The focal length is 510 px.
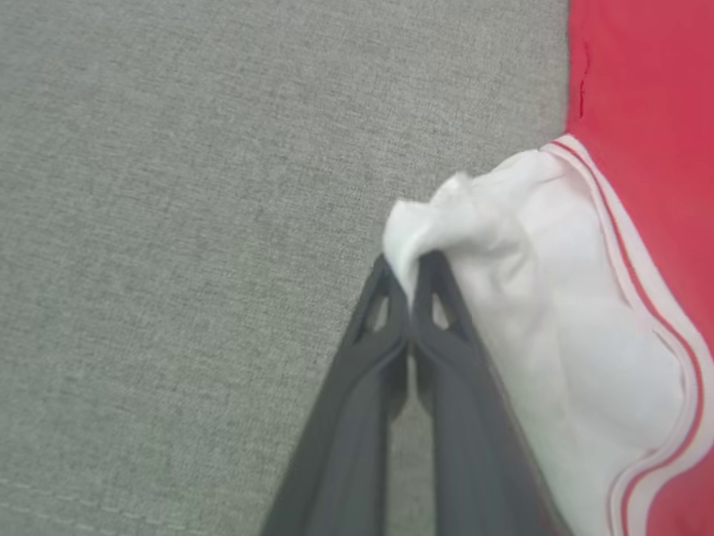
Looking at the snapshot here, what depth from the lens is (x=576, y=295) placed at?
16.1cm

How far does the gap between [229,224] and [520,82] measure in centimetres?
13.4

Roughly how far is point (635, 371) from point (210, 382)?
0.430 ft

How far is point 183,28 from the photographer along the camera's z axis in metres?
0.217

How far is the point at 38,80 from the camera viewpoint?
202 millimetres

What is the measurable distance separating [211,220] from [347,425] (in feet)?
0.419

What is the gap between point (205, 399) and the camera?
6.34 inches

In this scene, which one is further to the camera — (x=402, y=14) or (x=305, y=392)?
(x=402, y=14)

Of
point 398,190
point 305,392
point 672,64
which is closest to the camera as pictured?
point 305,392

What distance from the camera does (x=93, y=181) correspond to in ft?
0.609

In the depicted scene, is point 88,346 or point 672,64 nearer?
point 88,346

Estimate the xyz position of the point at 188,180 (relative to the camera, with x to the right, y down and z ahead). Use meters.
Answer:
(-0.059, -0.031, 0.186)

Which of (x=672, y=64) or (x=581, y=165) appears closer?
(x=581, y=165)

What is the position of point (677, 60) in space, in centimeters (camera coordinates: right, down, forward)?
(15.7, -10.2, 22.0)

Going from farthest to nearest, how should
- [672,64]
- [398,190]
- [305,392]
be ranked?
[672,64]
[398,190]
[305,392]

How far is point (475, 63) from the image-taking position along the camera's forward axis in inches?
8.33

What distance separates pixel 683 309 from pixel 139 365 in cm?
17.9

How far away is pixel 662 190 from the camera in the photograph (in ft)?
0.605

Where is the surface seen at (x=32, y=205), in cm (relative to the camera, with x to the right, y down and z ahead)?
(-10.7, -2.1, 18.1)

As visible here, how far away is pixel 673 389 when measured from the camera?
148 millimetres

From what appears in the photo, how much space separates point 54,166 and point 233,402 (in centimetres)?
10.4

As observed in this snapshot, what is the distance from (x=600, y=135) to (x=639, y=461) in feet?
0.416

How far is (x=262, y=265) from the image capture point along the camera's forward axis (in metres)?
0.176
